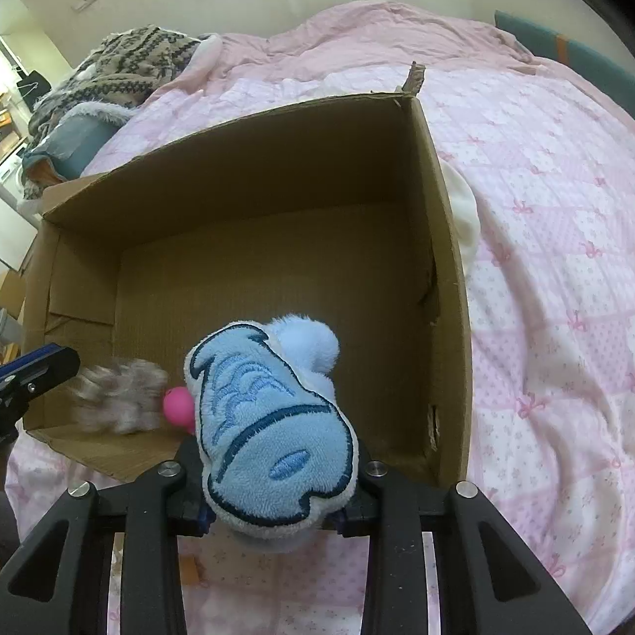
If a reach ended at the pink ball instead of the light blue plush toy, which way must the arm go to fix it, left or right?
right
If the robot turns its camera a little to the right, does the open cardboard box near x=446, y=271 move toward the middle of the view?
yes
From the camera's view, does putting your hand on the left side of the light blue plush toy and pushing move the light blue plush toy toward the pink ball?
no
